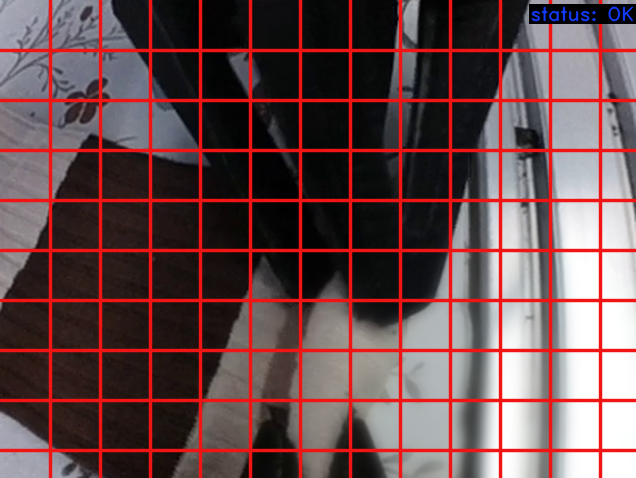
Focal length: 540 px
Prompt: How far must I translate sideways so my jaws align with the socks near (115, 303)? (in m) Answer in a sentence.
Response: Lining my fingers up with the socks near (115, 303) takes a sideways move of 0.049 meters to the left.

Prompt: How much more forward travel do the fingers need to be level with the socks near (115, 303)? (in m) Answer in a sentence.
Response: Along where the gripper points, the separation between its tips and the socks near (115, 303) is 0.034 meters.

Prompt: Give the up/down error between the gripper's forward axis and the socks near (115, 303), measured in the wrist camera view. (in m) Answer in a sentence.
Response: Seen from the wrist camera, the socks near (115, 303) sits off the gripper axis vertically, at 0.005 meters up.

